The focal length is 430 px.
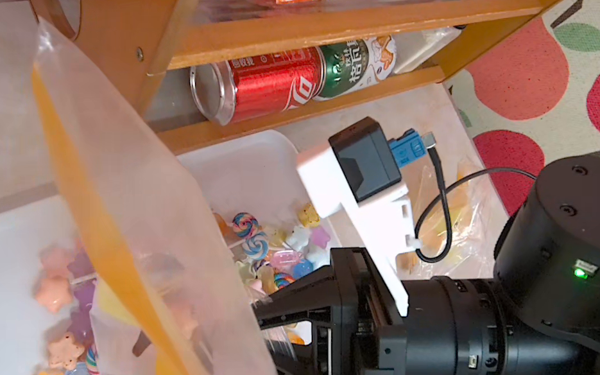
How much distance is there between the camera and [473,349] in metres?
0.226

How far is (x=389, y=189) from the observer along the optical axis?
8.99 inches

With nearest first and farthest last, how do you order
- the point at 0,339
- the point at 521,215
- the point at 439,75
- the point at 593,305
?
the point at 593,305 → the point at 521,215 → the point at 0,339 → the point at 439,75

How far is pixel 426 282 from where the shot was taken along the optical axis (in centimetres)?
25.0

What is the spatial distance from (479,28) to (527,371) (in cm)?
43.8

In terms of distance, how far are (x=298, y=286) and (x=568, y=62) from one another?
0.553m

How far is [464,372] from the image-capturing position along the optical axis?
0.739 feet

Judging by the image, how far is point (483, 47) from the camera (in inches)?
22.57

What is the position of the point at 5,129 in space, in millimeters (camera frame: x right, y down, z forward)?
(-225, -40, 320)

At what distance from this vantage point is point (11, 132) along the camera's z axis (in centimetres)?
32.2

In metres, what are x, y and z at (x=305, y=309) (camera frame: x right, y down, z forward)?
(0.002, 0.064, 0.234)

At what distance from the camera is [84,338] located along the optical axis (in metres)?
0.291

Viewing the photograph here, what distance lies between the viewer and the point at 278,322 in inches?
9.39

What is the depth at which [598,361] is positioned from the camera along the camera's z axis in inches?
8.41

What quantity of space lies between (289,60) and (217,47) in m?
0.147

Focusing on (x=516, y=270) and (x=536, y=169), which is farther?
(x=536, y=169)

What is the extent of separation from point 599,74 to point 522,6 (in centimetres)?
18.5

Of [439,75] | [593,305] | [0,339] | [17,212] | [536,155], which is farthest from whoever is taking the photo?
[536,155]

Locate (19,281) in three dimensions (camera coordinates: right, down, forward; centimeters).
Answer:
(-19.8, 6.2, 28.7)

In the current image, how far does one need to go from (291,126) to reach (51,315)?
290 mm

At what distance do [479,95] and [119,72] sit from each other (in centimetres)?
60.2

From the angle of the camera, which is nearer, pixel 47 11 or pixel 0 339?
pixel 0 339

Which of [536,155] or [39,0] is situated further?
[536,155]
